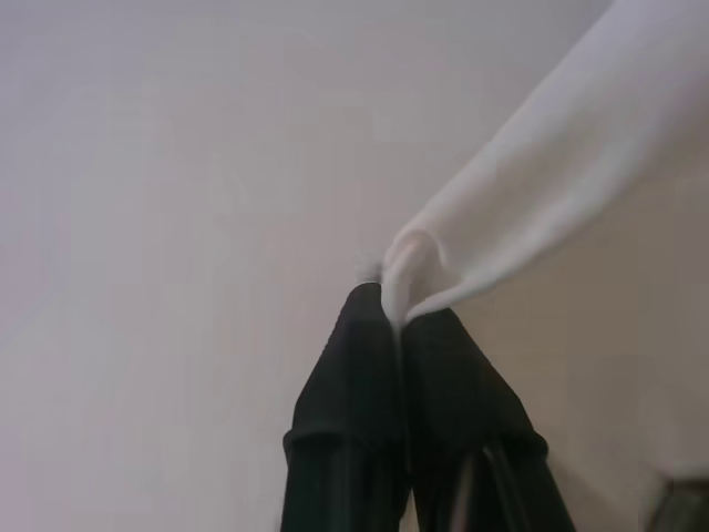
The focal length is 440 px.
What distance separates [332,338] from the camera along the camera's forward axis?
74 millimetres

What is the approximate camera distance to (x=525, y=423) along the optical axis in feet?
0.21

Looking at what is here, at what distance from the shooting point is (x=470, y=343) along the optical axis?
0.07 m

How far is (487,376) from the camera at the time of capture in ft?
0.21

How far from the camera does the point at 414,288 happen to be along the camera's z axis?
0.08m
